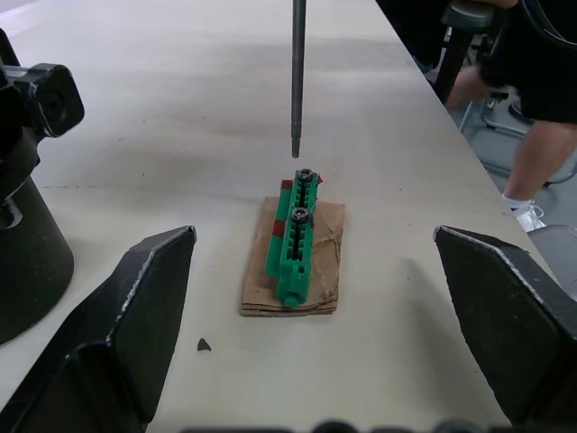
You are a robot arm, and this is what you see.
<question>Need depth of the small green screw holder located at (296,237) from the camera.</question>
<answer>~10.6 cm</answer>
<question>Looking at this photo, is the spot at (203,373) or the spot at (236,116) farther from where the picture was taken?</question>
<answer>the spot at (236,116)</answer>
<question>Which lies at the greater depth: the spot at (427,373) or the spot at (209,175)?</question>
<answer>the spot at (209,175)</answer>
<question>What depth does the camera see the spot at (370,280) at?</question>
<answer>~11.0 cm</answer>
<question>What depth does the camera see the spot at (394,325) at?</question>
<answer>~9.8 cm</answer>
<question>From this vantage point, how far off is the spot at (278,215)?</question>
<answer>~11.8 cm</answer>
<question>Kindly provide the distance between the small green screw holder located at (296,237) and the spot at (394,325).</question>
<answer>~3.7 cm</answer>
